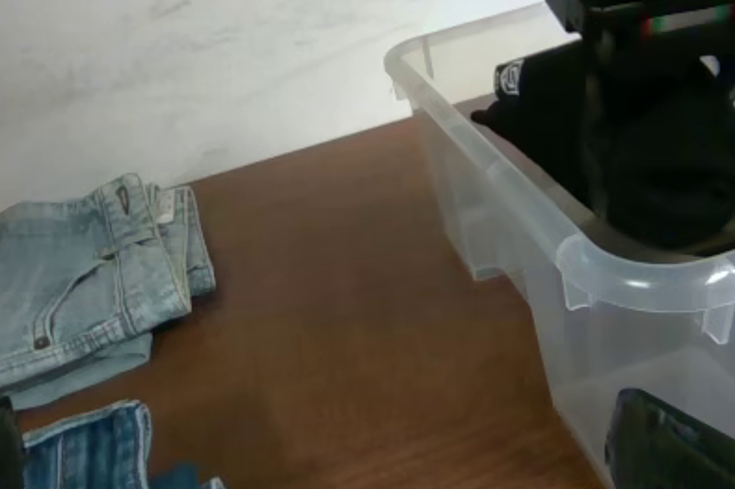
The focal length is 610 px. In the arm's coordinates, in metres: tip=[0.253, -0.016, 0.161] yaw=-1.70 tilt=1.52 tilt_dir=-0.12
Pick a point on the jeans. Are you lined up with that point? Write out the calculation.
Jeans: pixel (88, 268)
Where the gripper would land if lowered straight down: below the picture
Gap right in the picture ≈ -0.222 m
Gap up in the picture ≈ 0.322 m
Picture right, in the arm's axes = (cos(yaw), sin(yaw)) = (cos(-1.70), sin(-1.70)) = (-0.129, -0.992)
Picture up, in the arm's axes = (-sin(yaw), cos(yaw)) = (0.992, -0.129)
Move = gap right × picture right + gap up × picture up = -0.222 × (-0.129, -0.992) + 0.322 × (0.992, -0.129) = (0.348, 0.179) m
Target = tip + move = (0.253, -0.016) + (0.348, 0.179) = (0.601, 0.163) m
Length of the move = √(0.348² + 0.179²) = 0.391 m
Lined up (within 0.02 m)? 0.391 ≥ 0.02, so no
